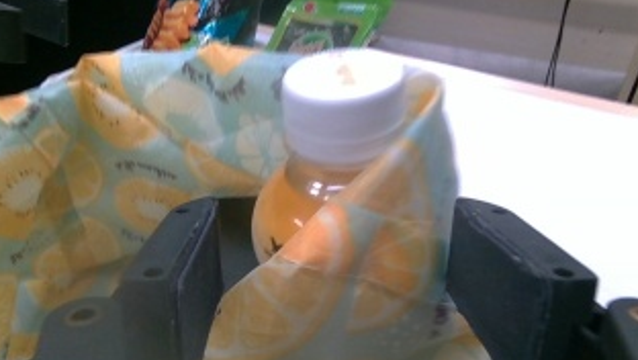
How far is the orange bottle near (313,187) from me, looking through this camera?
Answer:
95 millimetres.
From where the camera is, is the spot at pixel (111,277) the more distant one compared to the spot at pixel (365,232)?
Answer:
Yes.
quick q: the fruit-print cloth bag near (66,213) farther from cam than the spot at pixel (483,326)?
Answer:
Yes.
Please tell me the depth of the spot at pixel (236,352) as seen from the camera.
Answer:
82 millimetres.
